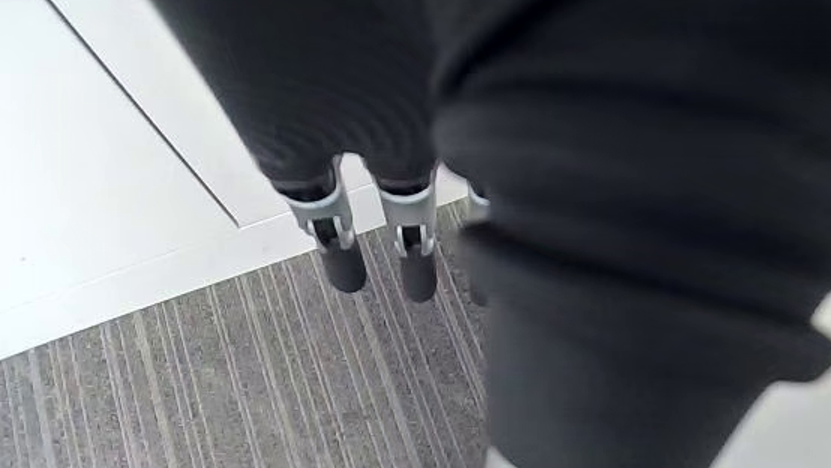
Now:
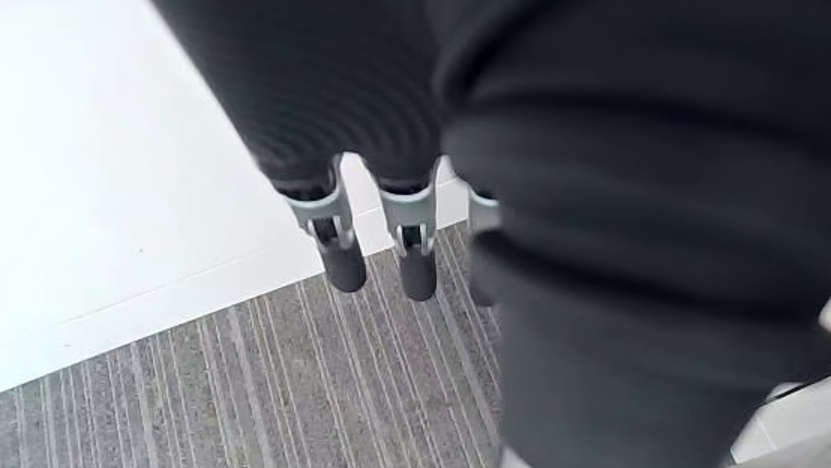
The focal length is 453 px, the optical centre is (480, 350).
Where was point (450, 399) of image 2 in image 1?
[368, 412]
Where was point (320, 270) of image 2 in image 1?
[235, 274]
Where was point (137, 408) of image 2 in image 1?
[36, 420]
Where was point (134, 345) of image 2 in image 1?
[32, 352]
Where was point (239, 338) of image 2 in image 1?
[145, 345]
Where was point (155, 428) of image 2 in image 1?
[55, 441]
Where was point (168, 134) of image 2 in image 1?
[32, 139]
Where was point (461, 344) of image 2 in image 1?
[380, 354]
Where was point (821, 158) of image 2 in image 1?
on the gripper
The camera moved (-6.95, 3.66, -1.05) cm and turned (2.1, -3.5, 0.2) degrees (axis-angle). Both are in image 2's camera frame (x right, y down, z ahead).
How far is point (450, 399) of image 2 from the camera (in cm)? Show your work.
Match in image 1: (368, 412)
Lens distortion: small
With the camera's turn undone = (368, 412) rotated by (-2.1, 3.5, -0.2) degrees = (397, 428)
Parallax in x = 397 − 450 = -53 px
Pixels from centre = 397 − 480 = -83 px
Depth = (focal length × move right − pixels from centre × move ahead) ÷ parallax = (453 × (-6.95) − (-83) × (-1.05)) ÷ (-53) = (-3148.35 − 87.15) ÷ (-53) = -3235.5 ÷ (-53) = 61.0 cm
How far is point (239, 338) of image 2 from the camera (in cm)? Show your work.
Match in image 1: (145, 345)
Lens distortion: small
With the camera's turn undone = (145, 345) rotated by (-2.1, 3.5, -0.2) degrees = (186, 363)
Parallax in x = 186 − 239 = -53 px
Pixels from centre = 186 − 480 = -294 px
Depth = (focal length × move right − pixels from centre × move ahead) ÷ parallax = (453 × (-6.95) − (-294) × (-1.05)) ÷ (-53) = (-3148.35 − 308.7) ÷ (-53) = -3457.05 ÷ (-53) = 65.2 cm
